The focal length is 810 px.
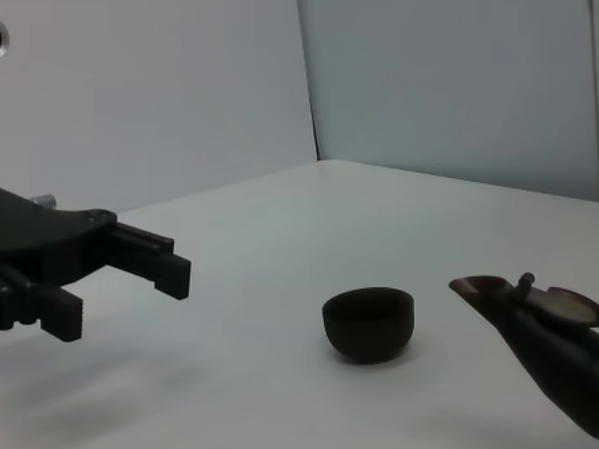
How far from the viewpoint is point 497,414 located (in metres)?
0.383

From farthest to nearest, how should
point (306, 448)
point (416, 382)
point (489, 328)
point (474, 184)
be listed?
point (474, 184), point (489, 328), point (416, 382), point (306, 448)

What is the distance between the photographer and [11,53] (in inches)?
30.30

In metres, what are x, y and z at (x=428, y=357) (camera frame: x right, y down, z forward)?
(0.070, 0.073, 0.448)

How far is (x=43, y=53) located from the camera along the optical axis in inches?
30.90

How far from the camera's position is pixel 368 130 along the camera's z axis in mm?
911

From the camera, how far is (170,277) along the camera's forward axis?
16.70 inches

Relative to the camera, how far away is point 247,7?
89.5 centimetres

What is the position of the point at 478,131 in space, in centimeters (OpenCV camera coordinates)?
(17.1, -8.9, 78.9)

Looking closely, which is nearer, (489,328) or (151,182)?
(489,328)

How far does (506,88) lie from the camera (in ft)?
2.449

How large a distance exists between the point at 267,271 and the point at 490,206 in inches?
8.31

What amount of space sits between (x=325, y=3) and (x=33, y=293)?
621 mm

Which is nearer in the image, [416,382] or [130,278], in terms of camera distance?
[416,382]

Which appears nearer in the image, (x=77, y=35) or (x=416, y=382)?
(x=416, y=382)

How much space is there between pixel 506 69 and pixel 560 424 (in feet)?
1.445

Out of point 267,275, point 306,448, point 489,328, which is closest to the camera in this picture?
point 306,448

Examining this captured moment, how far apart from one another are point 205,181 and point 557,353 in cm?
66.6

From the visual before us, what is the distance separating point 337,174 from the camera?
2.962 ft

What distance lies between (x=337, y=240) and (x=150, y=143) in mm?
285

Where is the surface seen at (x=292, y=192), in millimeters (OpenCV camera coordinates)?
(-8, -34, 856)

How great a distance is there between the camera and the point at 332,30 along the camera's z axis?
904 millimetres

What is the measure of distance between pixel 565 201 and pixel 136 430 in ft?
1.413
